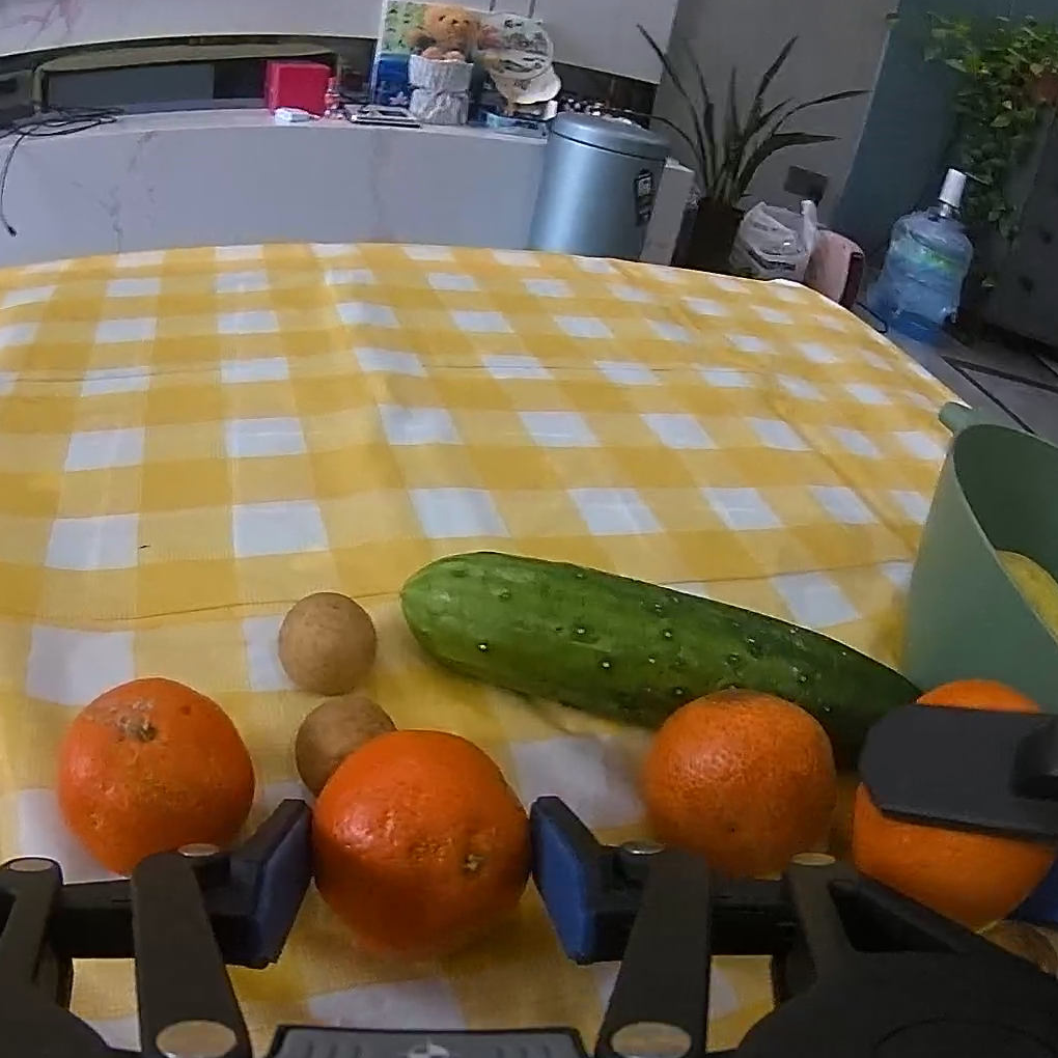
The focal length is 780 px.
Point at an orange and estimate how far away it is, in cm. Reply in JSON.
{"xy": [420, 827], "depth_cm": 12.9}
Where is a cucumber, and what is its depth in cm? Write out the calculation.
Position in the image: (621, 648)
Opposite edges: (638, 723), (672, 591)
Span in pixels = sqrt((672 - 638)^2 + (723 - 591)^2) = 136 px
Physical span: about 3.5 cm
Depth = focal length * physical span / span in pixels = 780 * 3.5 / 136 = 20.1 cm
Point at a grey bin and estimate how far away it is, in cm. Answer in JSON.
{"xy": [605, 166], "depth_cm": 130.3}
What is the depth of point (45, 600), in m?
0.212
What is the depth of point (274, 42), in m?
1.364
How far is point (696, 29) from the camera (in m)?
1.476
